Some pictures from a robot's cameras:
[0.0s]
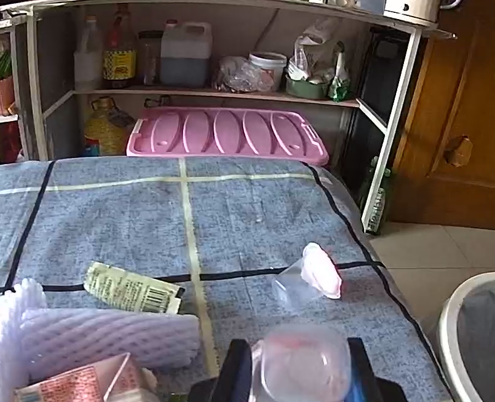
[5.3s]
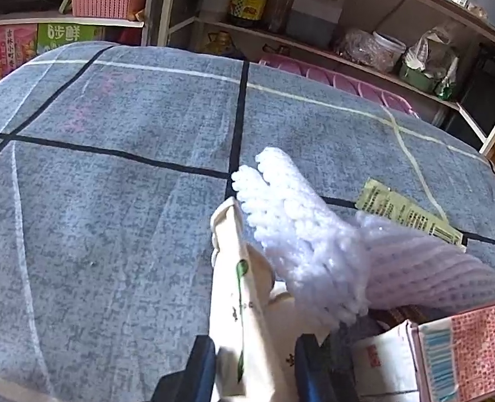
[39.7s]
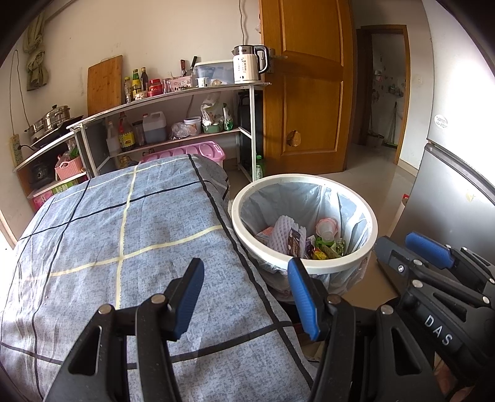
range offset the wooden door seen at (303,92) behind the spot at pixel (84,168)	265 mm.
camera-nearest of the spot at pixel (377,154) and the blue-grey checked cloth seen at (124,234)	The blue-grey checked cloth seen at (124,234).
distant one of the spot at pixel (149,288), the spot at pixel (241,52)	The spot at pixel (241,52).
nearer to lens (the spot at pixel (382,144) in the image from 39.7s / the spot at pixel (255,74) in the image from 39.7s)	The spot at pixel (255,74) in the image from 39.7s.
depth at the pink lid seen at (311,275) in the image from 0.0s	293 mm.
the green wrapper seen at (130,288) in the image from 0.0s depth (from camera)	261 mm.
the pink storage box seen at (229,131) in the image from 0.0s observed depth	1060 mm.
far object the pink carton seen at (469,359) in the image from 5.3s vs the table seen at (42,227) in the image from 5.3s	The table.
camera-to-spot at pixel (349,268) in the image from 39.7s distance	204 mm.
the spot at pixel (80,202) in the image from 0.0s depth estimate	375 mm.
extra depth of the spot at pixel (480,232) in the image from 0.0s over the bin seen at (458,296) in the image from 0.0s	1052 mm.
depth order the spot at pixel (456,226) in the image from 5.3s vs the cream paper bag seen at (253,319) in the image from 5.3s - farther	The spot at pixel (456,226) in the image from 5.3s.
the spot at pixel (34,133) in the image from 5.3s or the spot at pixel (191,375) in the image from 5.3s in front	The spot at pixel (191,375) in the image from 5.3s.
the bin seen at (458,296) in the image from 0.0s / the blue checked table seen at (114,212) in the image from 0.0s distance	343 mm.
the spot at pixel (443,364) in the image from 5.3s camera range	93 mm.
